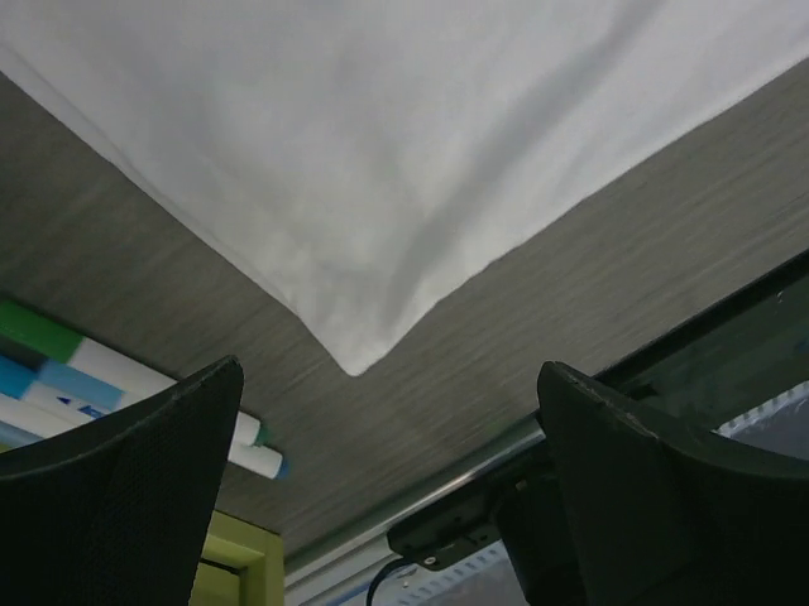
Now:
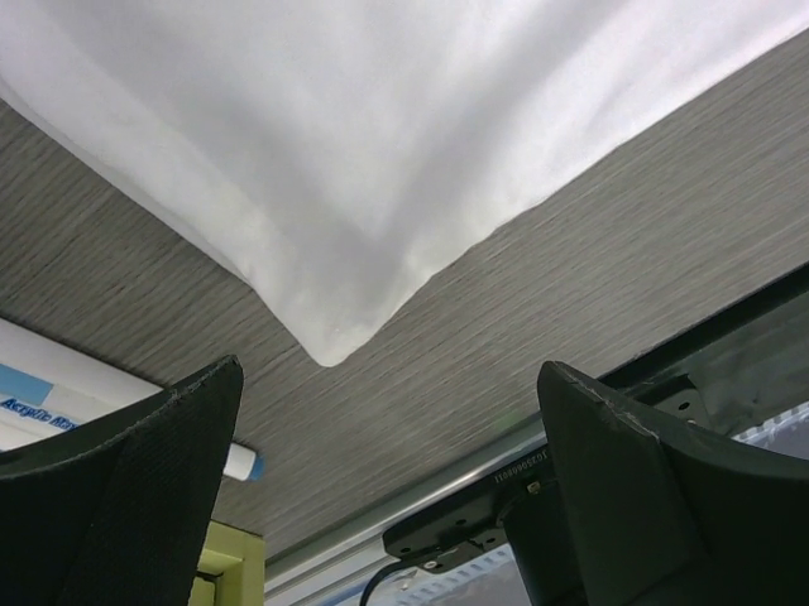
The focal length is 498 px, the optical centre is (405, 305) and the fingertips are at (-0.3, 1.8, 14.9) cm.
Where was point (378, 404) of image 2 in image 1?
[388, 411]
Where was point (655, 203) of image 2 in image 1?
[615, 242]
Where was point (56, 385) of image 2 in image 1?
[126, 392]
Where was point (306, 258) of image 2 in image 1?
[339, 287]
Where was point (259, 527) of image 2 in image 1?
[278, 525]
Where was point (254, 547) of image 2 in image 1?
[274, 544]
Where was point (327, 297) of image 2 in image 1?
[354, 318]
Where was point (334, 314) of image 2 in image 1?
[359, 332]
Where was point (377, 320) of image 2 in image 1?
[393, 337]
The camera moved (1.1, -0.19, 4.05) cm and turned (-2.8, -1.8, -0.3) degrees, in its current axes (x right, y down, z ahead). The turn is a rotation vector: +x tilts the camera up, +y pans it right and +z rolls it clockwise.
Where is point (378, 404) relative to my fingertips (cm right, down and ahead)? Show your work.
Same point in image 1: (388, 411)
Lens distortion: small
With the camera's turn undone = (388, 411) rotated by (2.8, 1.8, 0.3) degrees = (403, 386)
Shift in x = 403 − 378 = 25 px
Pixels from centre = 403 − 405 = -2 px
Depth = (focal length × move right − pixels from centre × move ahead) ÷ shift = (498 × 1.1 − (-2) × 4.05) ÷ 25 = (547.8 − (-8.1)) ÷ 25 = 555.9 ÷ 25 = 22.2 cm
Right of the camera = (x − centre x) × depth ÷ focal length = (378 − 405) × 22.2 ÷ 498 = -1.2 cm
Down from the camera = (y − centre y) × depth ÷ focal length = (404 − 305) × 22.2 ÷ 498 = 4.4 cm
Offset = (right, down, depth) − fingertips = (-1.2, 4.4, 22.2) − (-0.3, 1.8, 14.9) = (-0.9, 2.6, 7.3) cm
Between the fingers? no
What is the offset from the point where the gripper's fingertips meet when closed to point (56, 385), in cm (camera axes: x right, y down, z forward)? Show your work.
Same point in image 1: (126, 392)
Lens distortion: small
With the camera's turn undone = (126, 392) rotated by (2.8, 1.8, 0.3) degrees = (148, 364)
Shift in x = 148 − 56 = 92 px
Pixels from centre = 148 − 405 = -257 px
Depth = (focal length × move right − pixels from centre × move ahead) ÷ shift = (498 × 1.1 − (-257) × 4.05) ÷ 92 = (547.8 − (-1040.85)) ÷ 92 = 1588.65 ÷ 92 = 17.3 cm
Right of the camera ≈ -12.3 cm
Down from the camera ≈ 2.8 cm
Offset = (right, down, depth) − fingertips = (-12.3, 2.8, 17.3) − (-0.3, 1.8, 14.9) = (-12.0, 1.0, 2.4) cm
Between the fingers? no
